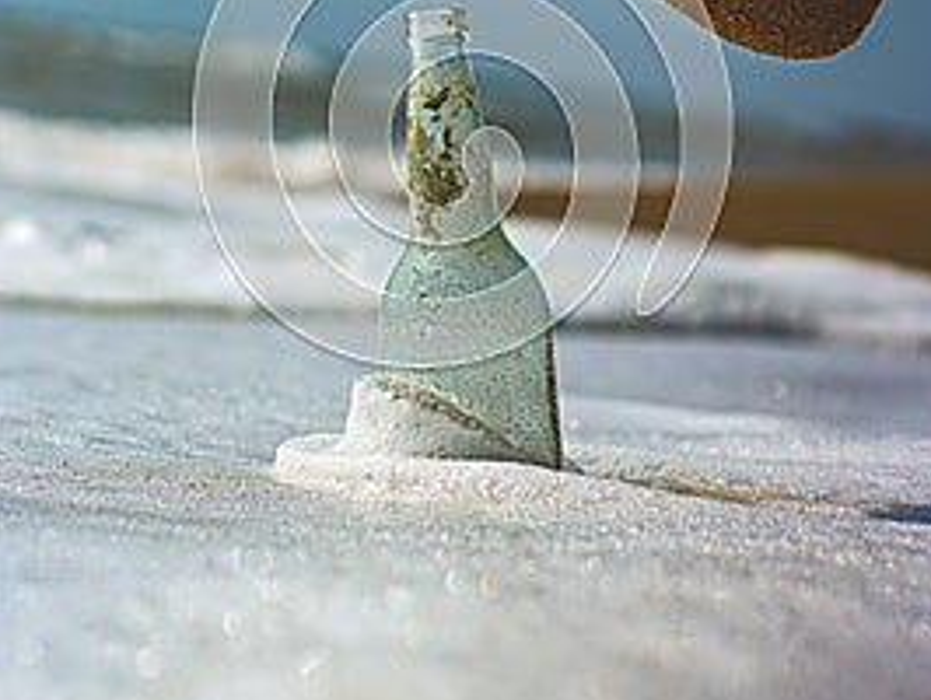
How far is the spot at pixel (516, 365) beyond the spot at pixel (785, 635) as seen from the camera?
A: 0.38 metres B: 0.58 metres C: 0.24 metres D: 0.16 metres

C

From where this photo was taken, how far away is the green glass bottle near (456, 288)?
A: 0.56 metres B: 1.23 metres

B

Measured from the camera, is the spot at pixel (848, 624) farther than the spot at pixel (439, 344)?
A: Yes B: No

B

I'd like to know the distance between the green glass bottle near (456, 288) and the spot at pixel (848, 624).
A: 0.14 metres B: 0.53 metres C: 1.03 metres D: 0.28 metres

D

